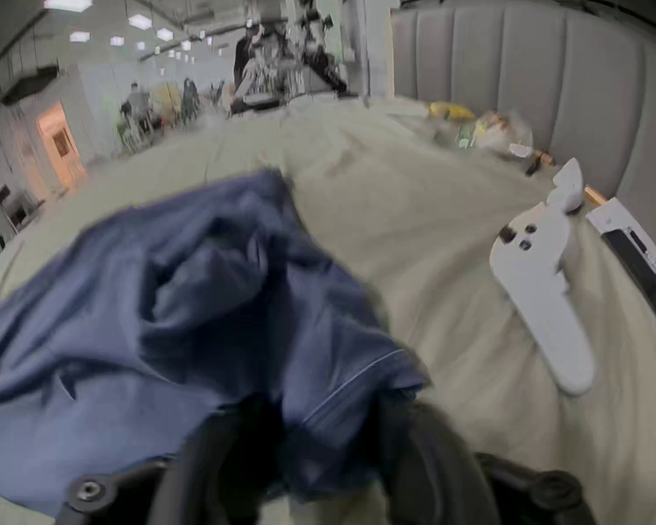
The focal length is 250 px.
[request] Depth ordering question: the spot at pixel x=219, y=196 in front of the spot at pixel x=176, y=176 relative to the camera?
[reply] yes
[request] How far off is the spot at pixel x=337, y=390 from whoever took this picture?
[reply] It's 8.7 cm away.
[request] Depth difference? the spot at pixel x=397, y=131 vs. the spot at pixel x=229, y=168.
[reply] The gap is 6.4 cm.
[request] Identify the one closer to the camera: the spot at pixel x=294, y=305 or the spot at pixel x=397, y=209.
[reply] The spot at pixel x=294, y=305.
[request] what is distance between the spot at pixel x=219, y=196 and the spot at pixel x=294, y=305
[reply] 16.0 cm
